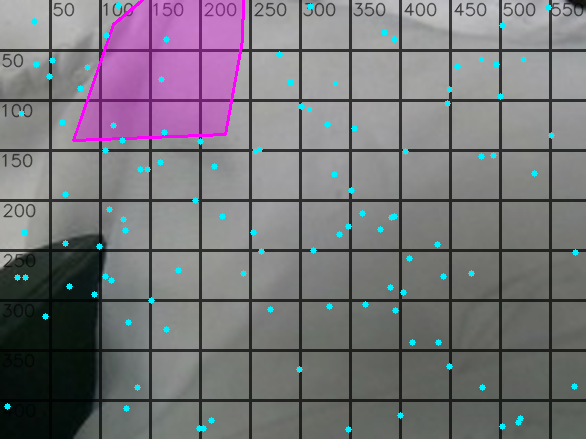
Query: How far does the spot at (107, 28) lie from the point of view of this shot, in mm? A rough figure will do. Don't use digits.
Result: one hundred four millimetres
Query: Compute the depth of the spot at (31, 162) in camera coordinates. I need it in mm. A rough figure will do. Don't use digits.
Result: one hundred eleven millimetres
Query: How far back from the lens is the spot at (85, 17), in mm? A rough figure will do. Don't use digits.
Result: one hundred nine millimetres
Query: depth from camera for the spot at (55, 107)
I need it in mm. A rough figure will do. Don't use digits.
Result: one hundred nine millimetres
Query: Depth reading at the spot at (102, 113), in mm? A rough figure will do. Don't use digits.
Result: one hundred one millimetres
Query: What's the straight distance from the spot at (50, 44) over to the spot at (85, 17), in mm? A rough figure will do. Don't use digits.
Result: eight millimetres
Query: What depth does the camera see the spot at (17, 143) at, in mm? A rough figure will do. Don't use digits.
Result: one hundred eleven millimetres
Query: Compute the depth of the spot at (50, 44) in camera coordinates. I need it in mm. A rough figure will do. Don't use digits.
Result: one hundred ten millimetres
